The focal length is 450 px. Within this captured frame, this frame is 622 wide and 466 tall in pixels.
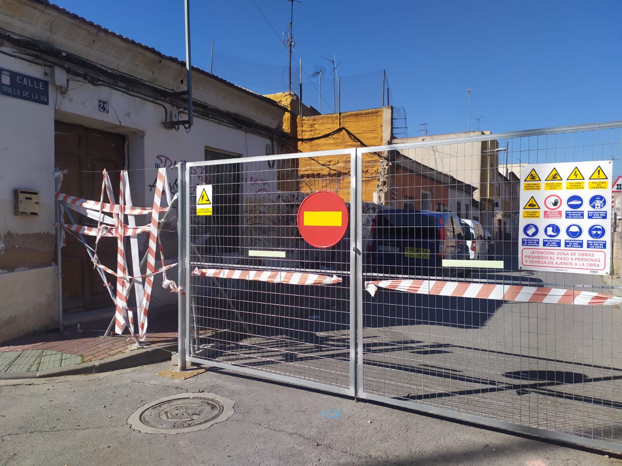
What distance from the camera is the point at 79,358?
5.31 metres

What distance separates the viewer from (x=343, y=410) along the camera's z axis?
163 inches

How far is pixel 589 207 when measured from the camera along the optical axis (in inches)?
130

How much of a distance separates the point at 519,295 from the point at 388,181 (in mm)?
2312

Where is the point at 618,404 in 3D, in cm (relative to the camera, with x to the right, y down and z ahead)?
(291, 163, 425)

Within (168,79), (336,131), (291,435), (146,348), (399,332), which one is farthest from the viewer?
(336,131)

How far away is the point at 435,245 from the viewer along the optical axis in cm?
441

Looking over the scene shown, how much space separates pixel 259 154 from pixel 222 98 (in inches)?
70.8

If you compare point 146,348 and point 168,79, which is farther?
point 168,79

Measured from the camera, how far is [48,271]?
6422mm

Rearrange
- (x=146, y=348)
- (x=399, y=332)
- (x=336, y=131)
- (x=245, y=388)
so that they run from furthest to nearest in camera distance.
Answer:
(x=336, y=131) → (x=399, y=332) → (x=146, y=348) → (x=245, y=388)

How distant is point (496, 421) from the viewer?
362 centimetres

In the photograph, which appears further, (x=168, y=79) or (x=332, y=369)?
(x=168, y=79)

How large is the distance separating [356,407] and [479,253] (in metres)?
1.84

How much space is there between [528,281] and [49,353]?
214 inches

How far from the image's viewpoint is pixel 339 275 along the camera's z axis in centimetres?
485

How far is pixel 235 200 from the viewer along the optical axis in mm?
5922

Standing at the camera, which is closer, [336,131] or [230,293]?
[230,293]

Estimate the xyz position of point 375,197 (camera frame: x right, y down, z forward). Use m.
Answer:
(1.25, -0.68, 8.70)

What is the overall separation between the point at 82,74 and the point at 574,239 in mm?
7037

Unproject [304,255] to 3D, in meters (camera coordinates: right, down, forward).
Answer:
(-0.08, 0.28, 5.50)

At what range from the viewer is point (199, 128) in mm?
9398

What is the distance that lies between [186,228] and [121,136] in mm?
4063
